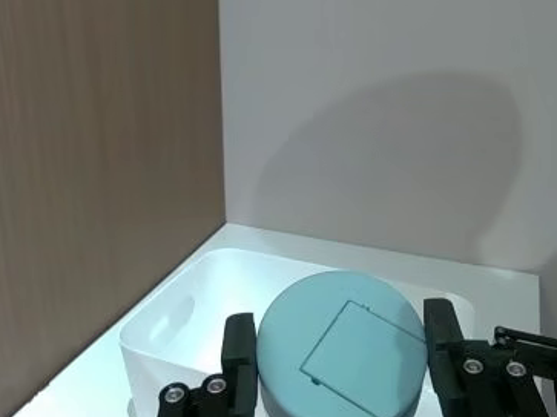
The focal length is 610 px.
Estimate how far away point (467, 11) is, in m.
0.774
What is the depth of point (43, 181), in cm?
60.2
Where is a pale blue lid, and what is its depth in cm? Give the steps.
Location: (341, 339)
Endpoints: (260, 368), (425, 356)
Size in pixels = sqrt((425 - 260)^2 + (368 - 356)^2) = 165 px
Physical size ≈ 4.7 cm
Distance = focal length * physical size / size in pixels = 610 * 4.7 / 165 = 17.4 cm
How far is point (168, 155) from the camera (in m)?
0.818
